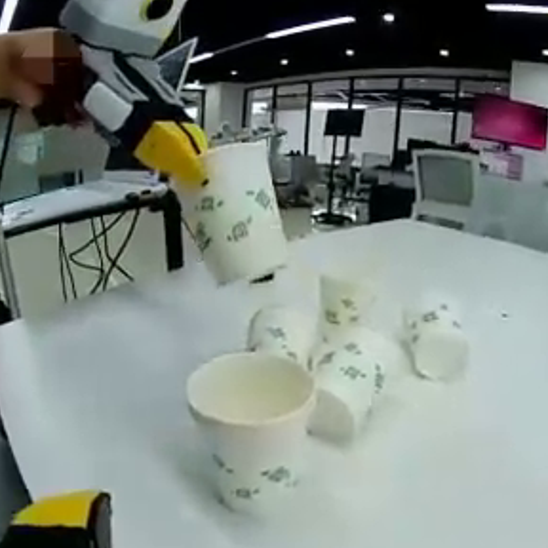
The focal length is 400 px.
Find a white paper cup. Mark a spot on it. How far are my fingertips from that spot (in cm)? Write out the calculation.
Where the fingertips would meet: pixel (367, 472), depth ≈ 12.8 cm
White paper cup: pixel (280, 332), depth ≈ 34.4 cm
Ahead = object depth - fingertip depth = 34.4 - 12.8 = 21.6 cm
Right of the fingertips ≈ -5.7 cm
Down from the fingertips ≈ -3.5 cm
Distance = √(ahead² + right² + down²) = √(21.6² + (-5.7)² + (-3.5)²) = 22.6 cm
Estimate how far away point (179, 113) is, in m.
0.234
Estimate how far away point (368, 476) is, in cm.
27.7
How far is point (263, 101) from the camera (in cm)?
522.9
